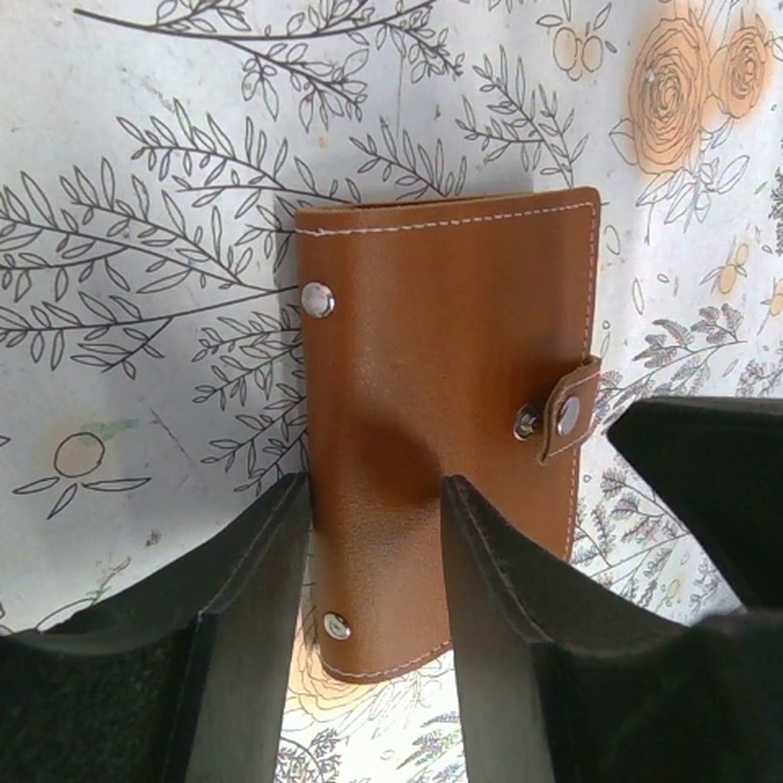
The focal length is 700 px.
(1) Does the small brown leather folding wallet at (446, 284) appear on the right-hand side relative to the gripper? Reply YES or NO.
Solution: YES
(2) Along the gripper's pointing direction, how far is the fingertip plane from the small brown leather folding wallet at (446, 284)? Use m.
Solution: 0.025 m.
